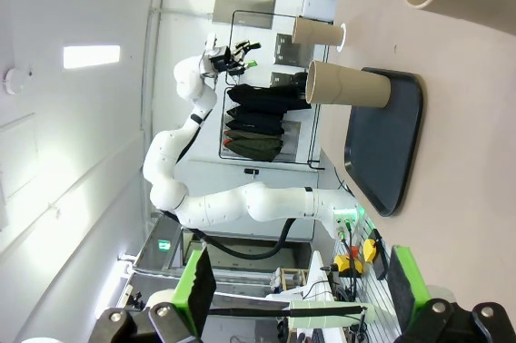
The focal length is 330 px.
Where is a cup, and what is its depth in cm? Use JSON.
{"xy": [332, 83], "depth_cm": 59.2}
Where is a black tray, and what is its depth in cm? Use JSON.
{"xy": [382, 134], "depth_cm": 65.5}
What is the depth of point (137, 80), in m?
3.577
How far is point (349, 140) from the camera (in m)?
0.849
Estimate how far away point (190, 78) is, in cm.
104.8
